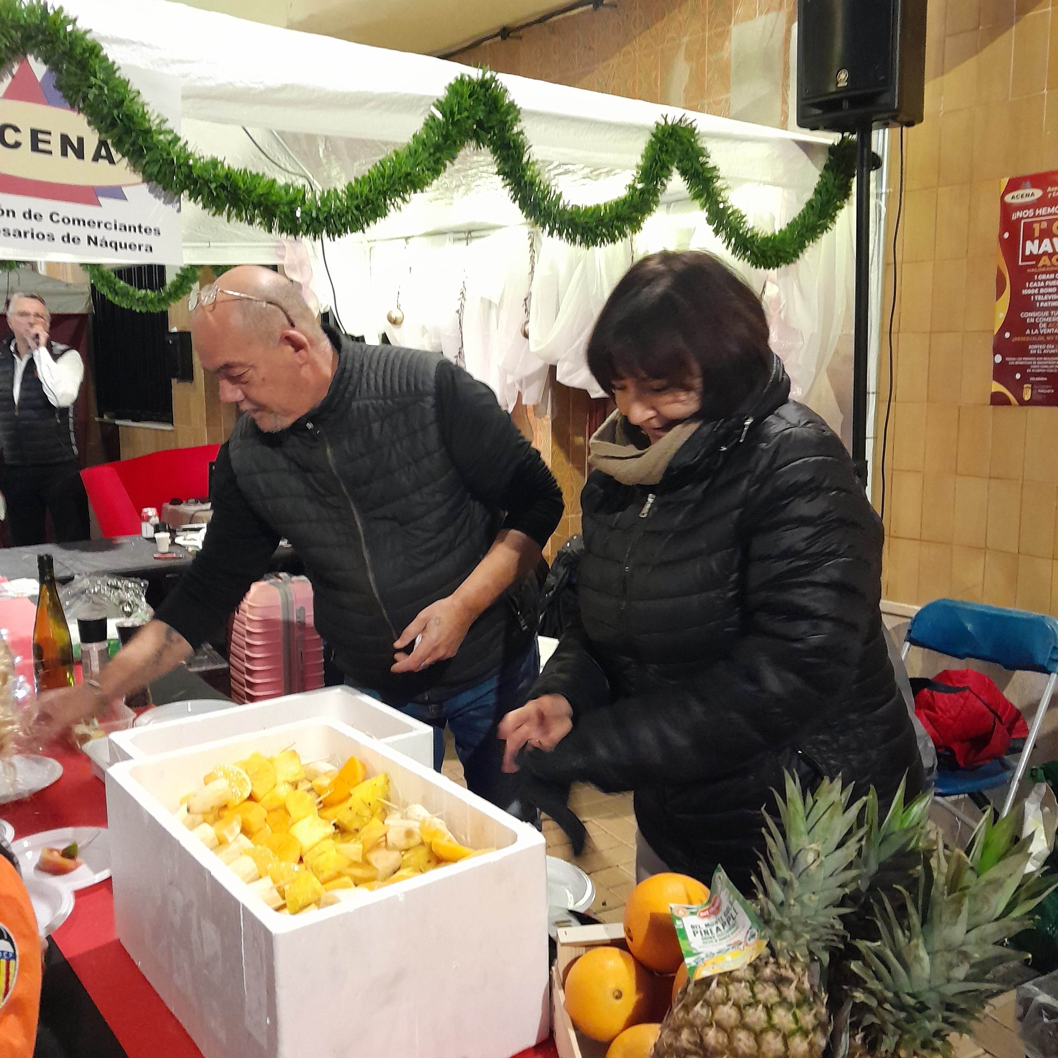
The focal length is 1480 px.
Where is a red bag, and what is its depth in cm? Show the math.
Position in the image: (967, 717)
Edge pixels: (913, 679), (1009, 748)
Size in the image = √((1009 − 913)² + (748 − 679)²) = 118 px
Actual size ≈ 28.9 cm
Distance = focal length × actual size / size in the image = 1480 × 28.9 / 118 = 362.5 cm
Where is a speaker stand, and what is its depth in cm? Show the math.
Position in the image: (862, 299)
Edge pixels: (862, 125), (862, 483)
Size in the image = 483 − 125 = 358 px
Actual size ≈ 98.9 cm
Distance = focal length × actual size / size in the image = 1480 × 98.9 / 358 = 408.9 cm
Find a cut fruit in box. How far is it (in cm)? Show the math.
Position in the image: (315, 832)
Edge pixels: (179, 809), (490, 851)
Size in the image = √((490 − 179)² + (851 − 809)²) = 314 px
Actual size ≈ 44.8 cm
Distance = focal length × actual size / size in the image = 1480 × 44.8 / 314 = 211.2 cm
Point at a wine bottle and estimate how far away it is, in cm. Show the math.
Position in the image: (51, 634)
Edge pixels: (46, 554), (54, 690)
Size in the image = √((54 − 46)² + (690 − 554)²) = 136 px
Actual size ≈ 27.5 cm
Distance = focal length × actual size / size in the image = 1480 × 27.5 / 136 = 299.3 cm
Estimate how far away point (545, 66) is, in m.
5.660
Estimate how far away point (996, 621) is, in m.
3.740
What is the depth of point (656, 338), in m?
2.274
